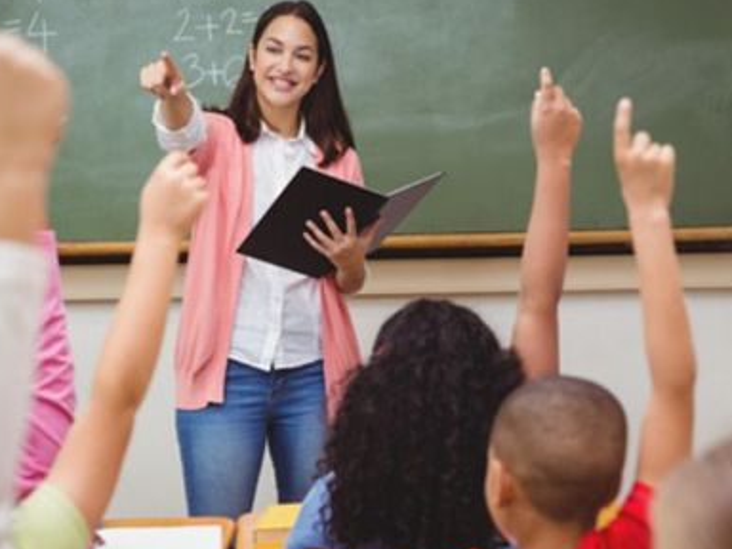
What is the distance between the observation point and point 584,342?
400 centimetres

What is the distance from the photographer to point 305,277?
325 centimetres

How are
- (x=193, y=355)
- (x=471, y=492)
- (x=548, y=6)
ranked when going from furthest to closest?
(x=548, y=6), (x=193, y=355), (x=471, y=492)

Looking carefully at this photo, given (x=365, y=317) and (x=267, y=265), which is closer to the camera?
(x=267, y=265)

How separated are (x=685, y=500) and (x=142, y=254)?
0.57 metres

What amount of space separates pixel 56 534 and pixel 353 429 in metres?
0.72

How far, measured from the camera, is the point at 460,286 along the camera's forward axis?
393cm

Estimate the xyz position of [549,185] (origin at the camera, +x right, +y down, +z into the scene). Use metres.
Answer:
(0.26, -0.13, 2.16)

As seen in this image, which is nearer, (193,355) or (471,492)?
(471,492)

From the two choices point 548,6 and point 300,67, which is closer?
point 300,67

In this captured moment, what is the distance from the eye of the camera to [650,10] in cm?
389

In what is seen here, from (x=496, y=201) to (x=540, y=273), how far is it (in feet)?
5.66

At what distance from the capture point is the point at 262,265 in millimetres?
3280

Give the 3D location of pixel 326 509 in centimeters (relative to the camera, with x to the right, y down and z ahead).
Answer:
(-5, 33, 213)

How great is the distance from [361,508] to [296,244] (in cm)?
107

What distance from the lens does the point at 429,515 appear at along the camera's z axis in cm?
201

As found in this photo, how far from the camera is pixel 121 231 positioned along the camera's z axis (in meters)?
3.97

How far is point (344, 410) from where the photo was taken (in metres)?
2.12

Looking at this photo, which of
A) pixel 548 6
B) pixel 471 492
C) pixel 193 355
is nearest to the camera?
pixel 471 492

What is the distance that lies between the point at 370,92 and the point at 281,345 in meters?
0.98

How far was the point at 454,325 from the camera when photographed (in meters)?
2.09

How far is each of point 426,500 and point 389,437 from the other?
0.32 feet

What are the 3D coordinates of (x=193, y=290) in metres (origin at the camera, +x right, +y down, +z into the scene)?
(-0.37, 0.03, 3.26)
